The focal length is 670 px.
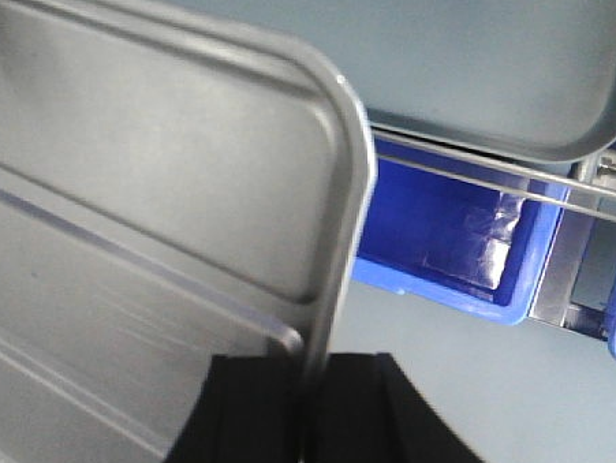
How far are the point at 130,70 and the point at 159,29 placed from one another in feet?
0.04

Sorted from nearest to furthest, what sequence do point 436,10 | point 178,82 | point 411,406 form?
point 411,406, point 178,82, point 436,10

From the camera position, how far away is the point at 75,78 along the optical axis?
0.14 metres

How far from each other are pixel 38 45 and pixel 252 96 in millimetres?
54

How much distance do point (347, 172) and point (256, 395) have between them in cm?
4.3

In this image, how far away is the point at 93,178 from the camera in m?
0.14

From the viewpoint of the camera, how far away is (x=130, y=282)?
0.442ft

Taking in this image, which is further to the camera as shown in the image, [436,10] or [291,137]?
[436,10]

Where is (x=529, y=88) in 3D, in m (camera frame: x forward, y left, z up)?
(0.302, -0.098, 0.064)

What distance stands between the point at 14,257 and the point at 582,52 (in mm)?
249

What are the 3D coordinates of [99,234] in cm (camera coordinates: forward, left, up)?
(14.1, 4.4, -0.1)

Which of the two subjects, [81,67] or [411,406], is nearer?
[411,406]

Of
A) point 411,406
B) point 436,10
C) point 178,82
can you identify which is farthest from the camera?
point 436,10

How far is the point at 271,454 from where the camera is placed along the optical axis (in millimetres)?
87

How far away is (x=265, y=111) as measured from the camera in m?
0.12

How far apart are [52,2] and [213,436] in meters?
0.10

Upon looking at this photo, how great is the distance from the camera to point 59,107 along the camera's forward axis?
14.4cm

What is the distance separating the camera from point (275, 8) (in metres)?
0.33

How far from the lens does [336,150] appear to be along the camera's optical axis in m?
0.12

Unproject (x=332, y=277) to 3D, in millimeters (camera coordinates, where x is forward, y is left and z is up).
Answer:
(121, -4, -8)

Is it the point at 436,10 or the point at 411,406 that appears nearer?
the point at 411,406

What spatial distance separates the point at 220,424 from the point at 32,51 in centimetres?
9.7

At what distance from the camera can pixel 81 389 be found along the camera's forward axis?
0.14 metres
